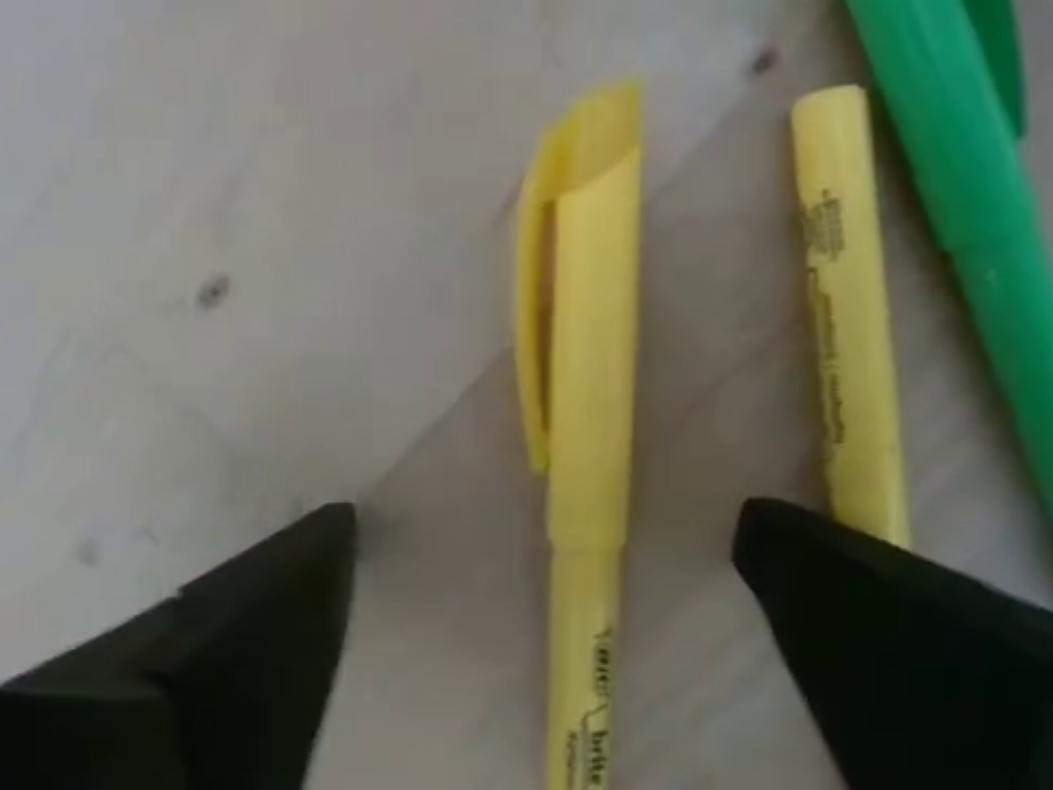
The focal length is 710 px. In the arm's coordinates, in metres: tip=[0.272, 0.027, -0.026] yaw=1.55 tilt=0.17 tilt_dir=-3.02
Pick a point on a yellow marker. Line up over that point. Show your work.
Yellow marker: pixel (584, 475)
Where the gripper would land: (549, 525)
Gap right in the picture ≈ 0.004 m
Gap up in the picture ≈ 0.012 m
Picture right, in the arm's axes = (cos(yaw), sin(yaw)) = (cos(1.55), sin(1.55)) = (0.021, 1.000)
Picture up, in the arm's axes = (-sin(yaw), cos(yaw)) = (-1.000, 0.021)
Move = gap right · picture right + gap up · picture up = 0.004 · (0.021, 1.000) + 0.012 · (-1.000, 0.021) = (-0.012, 0.004) m
Target = tip + move = (0.272, 0.027) + (-0.012, 0.004) = (0.260, 0.031) m
Distance to move = √((-0.012)² + 0.004²) = 0.013 m
Lined up before moving (within 0.02 m)? 0.013 < 0.02, so yes
